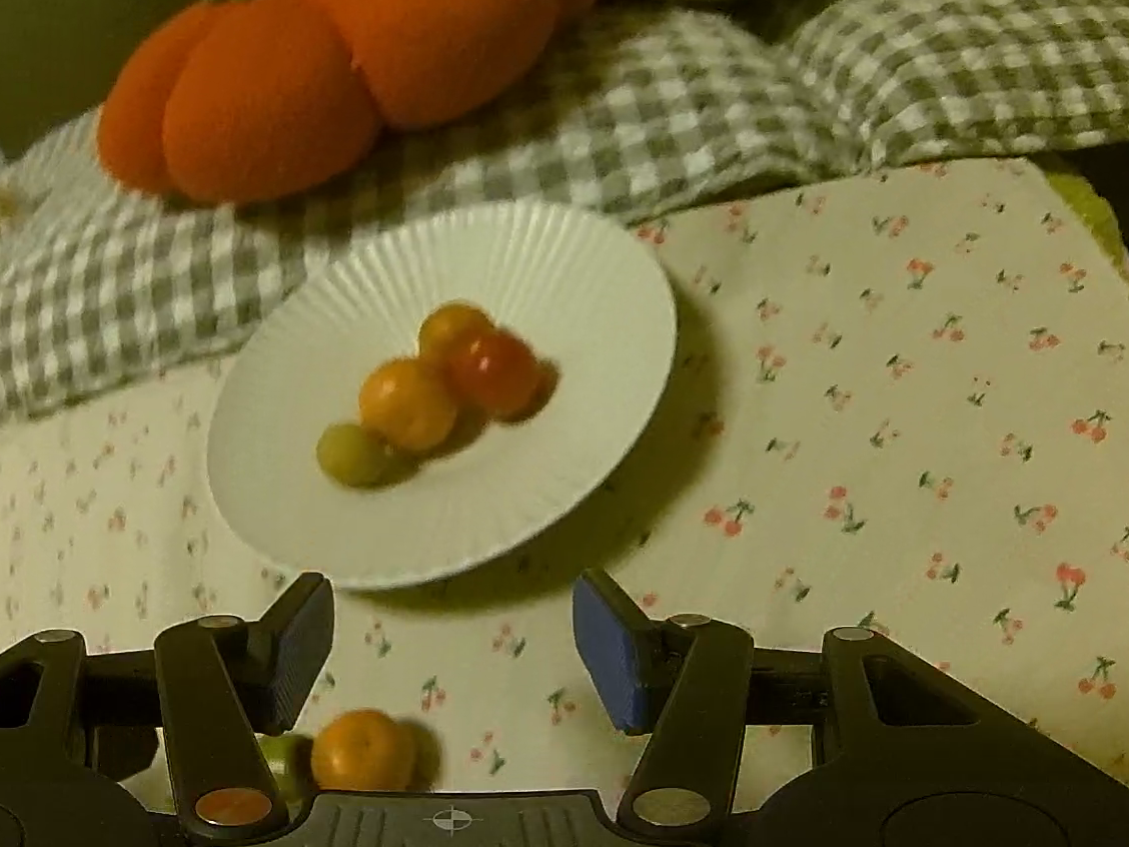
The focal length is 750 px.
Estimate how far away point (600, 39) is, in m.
0.444
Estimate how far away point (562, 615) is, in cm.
25.6
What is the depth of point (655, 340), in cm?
27.5
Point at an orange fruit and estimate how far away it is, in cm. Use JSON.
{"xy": [361, 753], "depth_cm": 22.2}
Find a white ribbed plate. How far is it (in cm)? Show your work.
Pixel: (555, 274)
Edge pixels: (239, 537), (646, 249)
Span in the image = √((646 - 239)² + (537 - 249)²) = 499 px
True span ≈ 20.6 cm
Distance from the camera = focal length × true span / span in the image = 750 × 20.6 / 499 = 31.0 cm
